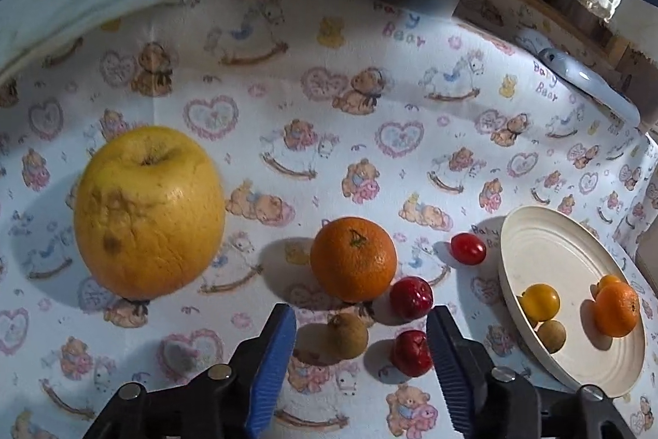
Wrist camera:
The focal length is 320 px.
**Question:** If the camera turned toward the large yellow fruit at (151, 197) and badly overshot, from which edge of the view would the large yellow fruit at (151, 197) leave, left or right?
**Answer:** right

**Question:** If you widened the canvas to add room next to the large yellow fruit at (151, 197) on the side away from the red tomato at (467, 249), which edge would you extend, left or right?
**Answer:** left

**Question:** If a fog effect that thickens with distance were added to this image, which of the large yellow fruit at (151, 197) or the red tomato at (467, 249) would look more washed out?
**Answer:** the red tomato

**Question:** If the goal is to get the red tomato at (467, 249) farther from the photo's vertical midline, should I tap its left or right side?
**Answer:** left

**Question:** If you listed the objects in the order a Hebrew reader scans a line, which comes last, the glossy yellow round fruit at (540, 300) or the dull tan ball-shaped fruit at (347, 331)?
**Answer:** the dull tan ball-shaped fruit

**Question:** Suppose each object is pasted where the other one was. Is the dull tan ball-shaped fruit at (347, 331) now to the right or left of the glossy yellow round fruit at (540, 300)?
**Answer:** right

